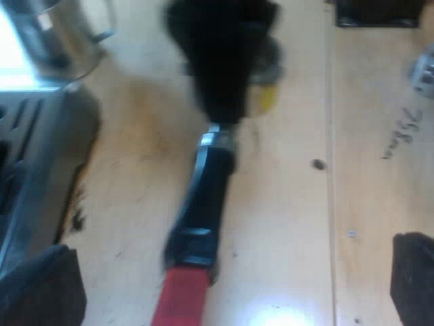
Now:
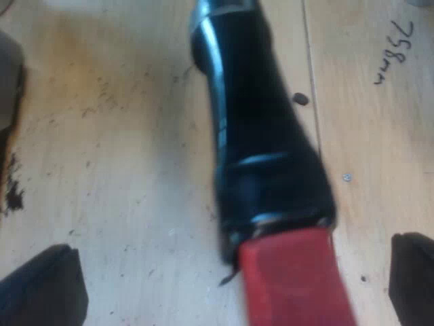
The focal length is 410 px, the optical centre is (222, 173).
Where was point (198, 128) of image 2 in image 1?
[231, 180]
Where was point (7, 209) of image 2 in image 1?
[69, 231]
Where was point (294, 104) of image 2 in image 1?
[312, 169]
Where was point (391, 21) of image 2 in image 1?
[403, 108]
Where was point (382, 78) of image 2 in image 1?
[391, 154]
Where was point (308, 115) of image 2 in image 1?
[323, 178]
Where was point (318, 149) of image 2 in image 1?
[329, 208]
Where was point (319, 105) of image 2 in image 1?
[334, 171]
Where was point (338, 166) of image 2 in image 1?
[345, 224]
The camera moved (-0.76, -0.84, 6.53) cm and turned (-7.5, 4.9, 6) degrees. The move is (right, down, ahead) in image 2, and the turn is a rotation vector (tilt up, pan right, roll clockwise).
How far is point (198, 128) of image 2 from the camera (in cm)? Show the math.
In image 1: (231, 180)
Lens distortion: small
Without the rotation = (231, 180) rotated by (7.5, -4.9, -6) degrees = (194, 127)
Disparity in x = 194 - 198 = -4 px, too small to triangulate
Depth ~ 32.1 cm
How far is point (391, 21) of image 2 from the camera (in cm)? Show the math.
In image 1: (403, 108)
Lens distortion: small
Without the rotation = (403, 108) rotated by (7.5, -4.9, -6) degrees = (357, 38)
Disparity in x = 357 - 391 = -34 px
Pixels from centre = 357 - 222 = 135 px
Depth = (focal length * move right - pixels from centre * move ahead) / disparity = (410 * (-0.76) - 135 * 6.53) / (-34) = (-311.6 - 881.55) / (-34) = -1193.15 / (-34) = 35.1 cm
